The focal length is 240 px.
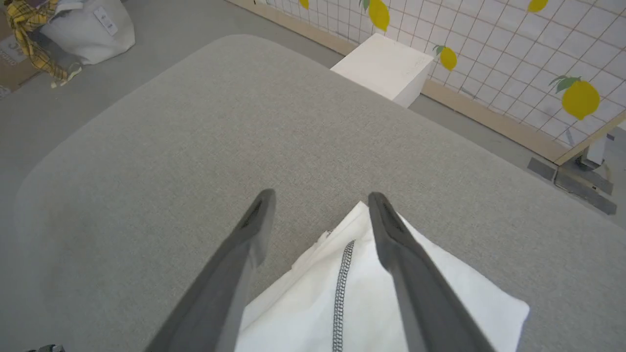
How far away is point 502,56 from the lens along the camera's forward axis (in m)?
0.609

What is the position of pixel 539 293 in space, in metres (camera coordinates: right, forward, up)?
(0.213, 0.219, -0.112)

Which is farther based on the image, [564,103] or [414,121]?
[564,103]

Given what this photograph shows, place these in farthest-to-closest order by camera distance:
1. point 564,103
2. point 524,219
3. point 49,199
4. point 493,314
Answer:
1. point 564,103
2. point 49,199
3. point 524,219
4. point 493,314

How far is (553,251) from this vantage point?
0.239 meters

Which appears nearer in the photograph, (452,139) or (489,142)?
(452,139)

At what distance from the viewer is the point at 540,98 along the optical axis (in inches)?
24.02

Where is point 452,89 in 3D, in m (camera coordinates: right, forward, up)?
(0.442, 0.761, 0.275)

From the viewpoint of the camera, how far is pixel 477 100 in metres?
0.731

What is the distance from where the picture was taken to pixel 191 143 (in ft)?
1.049

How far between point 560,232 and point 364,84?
1.813 ft

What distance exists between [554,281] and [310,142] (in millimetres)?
294

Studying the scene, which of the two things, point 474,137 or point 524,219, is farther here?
point 474,137

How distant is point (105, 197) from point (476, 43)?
0.859 m

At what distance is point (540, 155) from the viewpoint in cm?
70.2

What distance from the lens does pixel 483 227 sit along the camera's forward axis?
0.815 ft

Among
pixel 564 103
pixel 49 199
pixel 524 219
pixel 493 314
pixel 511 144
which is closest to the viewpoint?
pixel 493 314

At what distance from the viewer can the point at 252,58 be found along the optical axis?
425 millimetres

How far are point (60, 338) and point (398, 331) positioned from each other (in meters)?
0.321

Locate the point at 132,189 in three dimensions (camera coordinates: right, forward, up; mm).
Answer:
(-220, 287, -18)

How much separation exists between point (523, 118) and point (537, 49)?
0.648 feet

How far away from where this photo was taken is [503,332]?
0.187m

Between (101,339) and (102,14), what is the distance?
4.405ft
